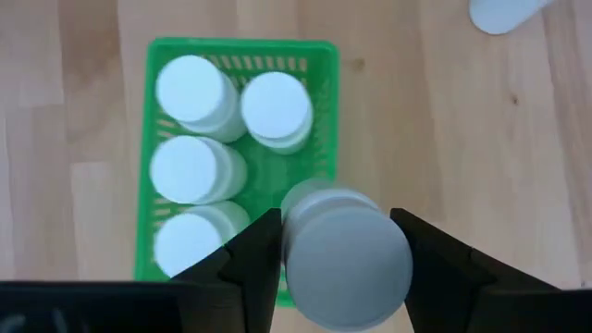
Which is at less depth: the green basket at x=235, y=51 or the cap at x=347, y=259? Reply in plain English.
The cap is closer.
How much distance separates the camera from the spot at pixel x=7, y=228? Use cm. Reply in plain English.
About 23.0 cm.
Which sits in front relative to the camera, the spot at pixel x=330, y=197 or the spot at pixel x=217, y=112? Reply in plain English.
Going with the spot at pixel x=330, y=197.
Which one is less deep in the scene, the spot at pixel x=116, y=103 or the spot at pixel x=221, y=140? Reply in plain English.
The spot at pixel x=221, y=140.
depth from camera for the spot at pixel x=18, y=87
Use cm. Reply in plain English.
I'd estimate 23.5 cm.
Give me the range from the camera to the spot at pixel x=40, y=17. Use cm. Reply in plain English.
23.8 cm from the camera.
